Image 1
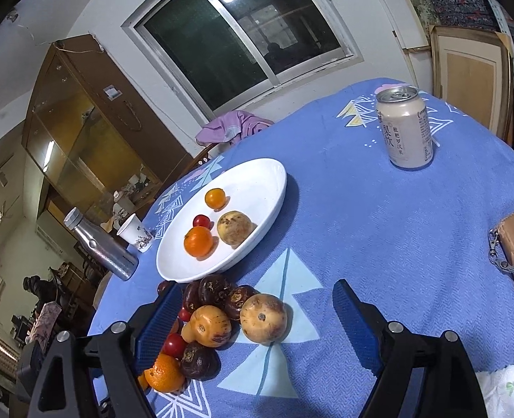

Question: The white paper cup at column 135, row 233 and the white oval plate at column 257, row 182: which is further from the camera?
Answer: the white paper cup

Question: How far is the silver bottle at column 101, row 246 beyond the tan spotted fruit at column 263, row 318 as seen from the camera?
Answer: approx. 0.240 metres

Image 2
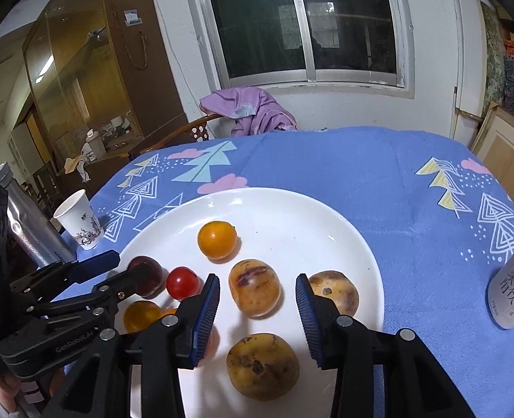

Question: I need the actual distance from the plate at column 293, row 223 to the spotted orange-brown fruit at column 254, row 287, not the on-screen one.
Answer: approx. 0.096 metres

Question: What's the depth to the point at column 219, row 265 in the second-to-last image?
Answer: approx. 0.231 metres

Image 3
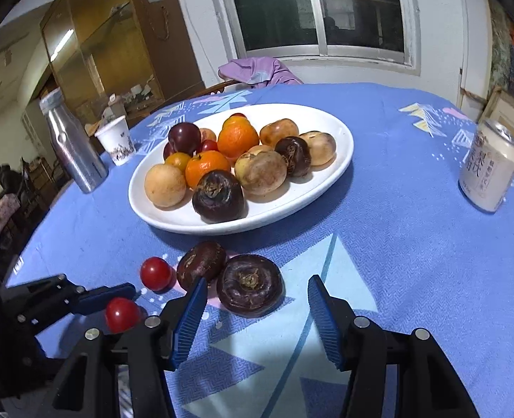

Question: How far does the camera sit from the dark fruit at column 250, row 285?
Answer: approx. 0.129 metres

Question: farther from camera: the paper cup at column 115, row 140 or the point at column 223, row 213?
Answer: the paper cup at column 115, row 140

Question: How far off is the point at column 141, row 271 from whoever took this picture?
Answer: approx. 0.153 metres

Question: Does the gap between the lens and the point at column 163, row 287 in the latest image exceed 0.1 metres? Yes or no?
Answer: yes

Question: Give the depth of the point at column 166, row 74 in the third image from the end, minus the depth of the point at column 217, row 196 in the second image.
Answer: 0.982 metres

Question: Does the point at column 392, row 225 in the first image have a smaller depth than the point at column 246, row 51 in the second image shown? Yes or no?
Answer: yes

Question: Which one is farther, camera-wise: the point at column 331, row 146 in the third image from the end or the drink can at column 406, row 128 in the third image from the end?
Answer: the point at column 331, row 146 in the third image from the end

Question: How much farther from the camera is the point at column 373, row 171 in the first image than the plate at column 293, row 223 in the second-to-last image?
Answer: 0.034 metres

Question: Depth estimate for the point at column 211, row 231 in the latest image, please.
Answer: approx. 0.146 metres

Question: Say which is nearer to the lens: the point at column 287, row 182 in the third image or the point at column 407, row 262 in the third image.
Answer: the point at column 407, row 262 in the third image

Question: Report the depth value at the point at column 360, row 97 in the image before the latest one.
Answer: approx. 0.967 metres

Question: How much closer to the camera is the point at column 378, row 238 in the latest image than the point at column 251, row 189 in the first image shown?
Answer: 0.226 metres

